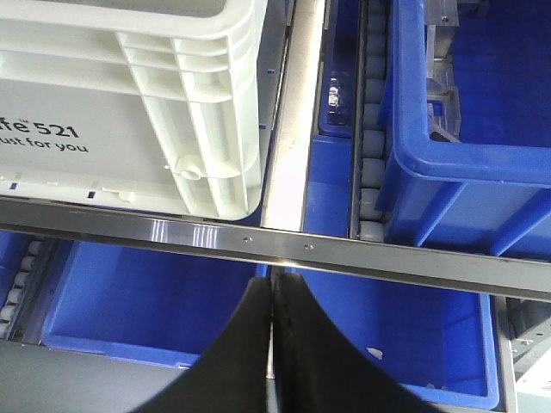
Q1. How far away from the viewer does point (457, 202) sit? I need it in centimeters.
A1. 31.4 centimeters

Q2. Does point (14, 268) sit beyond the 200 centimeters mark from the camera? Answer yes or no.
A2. no

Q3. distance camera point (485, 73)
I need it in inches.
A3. 19.9 inches

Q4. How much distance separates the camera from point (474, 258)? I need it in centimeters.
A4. 38.5 centimeters

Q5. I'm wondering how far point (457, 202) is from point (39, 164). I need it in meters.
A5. 0.347 meters

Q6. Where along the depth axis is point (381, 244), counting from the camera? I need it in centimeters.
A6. 39.1 centimeters

